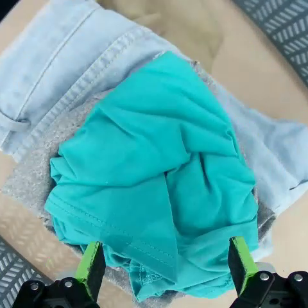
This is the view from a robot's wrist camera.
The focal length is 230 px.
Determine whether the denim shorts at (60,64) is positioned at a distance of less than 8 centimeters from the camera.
no
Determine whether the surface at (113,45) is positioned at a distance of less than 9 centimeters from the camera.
no
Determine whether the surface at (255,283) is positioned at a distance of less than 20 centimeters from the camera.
yes
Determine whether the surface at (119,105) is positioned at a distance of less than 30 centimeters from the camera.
yes
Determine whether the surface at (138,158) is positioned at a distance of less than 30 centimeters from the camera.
yes
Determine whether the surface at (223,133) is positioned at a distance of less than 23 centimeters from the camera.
yes
